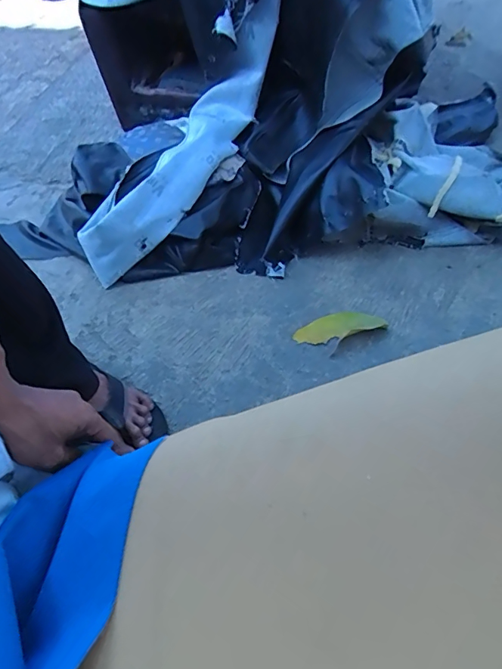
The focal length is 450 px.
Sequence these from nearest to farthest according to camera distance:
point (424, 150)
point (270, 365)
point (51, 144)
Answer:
point (270, 365) → point (424, 150) → point (51, 144)

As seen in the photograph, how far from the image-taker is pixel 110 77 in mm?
1146

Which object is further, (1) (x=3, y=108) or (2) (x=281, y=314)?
(1) (x=3, y=108)

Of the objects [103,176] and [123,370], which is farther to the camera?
[103,176]

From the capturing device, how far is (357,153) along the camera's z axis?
884 mm

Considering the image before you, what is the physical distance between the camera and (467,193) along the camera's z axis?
34.94 inches

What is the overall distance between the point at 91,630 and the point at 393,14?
3.155 ft

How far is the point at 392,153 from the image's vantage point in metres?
0.927

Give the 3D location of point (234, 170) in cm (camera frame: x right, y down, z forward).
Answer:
(-3.4, -33.9, 93.4)

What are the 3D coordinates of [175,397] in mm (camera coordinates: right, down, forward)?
(-128, 107, 769)

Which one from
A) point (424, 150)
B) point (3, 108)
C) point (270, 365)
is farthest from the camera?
point (3, 108)

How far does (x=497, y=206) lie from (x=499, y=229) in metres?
0.087

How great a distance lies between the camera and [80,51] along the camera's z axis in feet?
6.090

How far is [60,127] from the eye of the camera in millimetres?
1418

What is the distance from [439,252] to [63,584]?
898 mm

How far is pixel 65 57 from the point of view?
1.833 metres

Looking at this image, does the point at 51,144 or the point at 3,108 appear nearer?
the point at 51,144

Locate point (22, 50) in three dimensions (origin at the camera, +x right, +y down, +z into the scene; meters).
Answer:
(-0.938, -1.166, 1.851)

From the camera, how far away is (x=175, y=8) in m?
1.055

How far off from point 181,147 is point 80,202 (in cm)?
28.3

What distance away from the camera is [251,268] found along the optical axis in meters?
0.954

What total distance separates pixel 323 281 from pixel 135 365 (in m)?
0.410

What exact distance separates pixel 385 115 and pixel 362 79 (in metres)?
0.087
